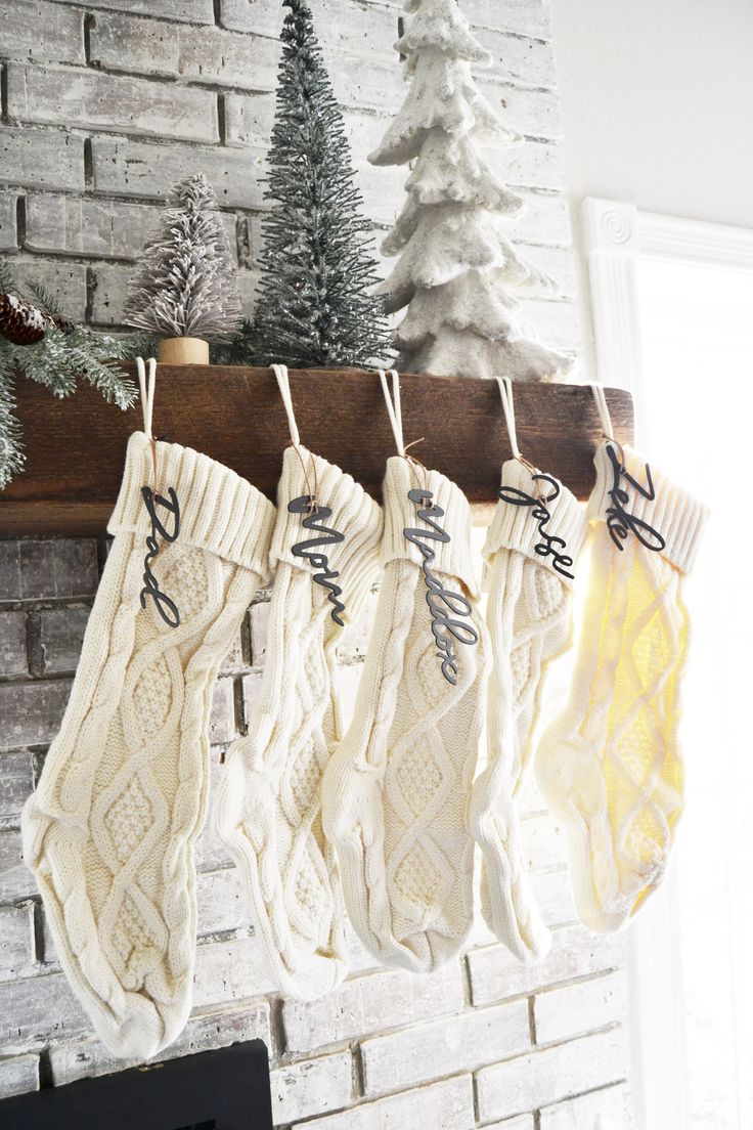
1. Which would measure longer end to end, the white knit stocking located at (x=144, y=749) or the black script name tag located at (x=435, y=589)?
the white knit stocking
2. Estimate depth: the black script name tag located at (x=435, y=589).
43.5 inches
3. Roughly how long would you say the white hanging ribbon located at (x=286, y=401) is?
2.6 inches
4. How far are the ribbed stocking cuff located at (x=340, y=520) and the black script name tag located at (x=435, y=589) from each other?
3.7 inches
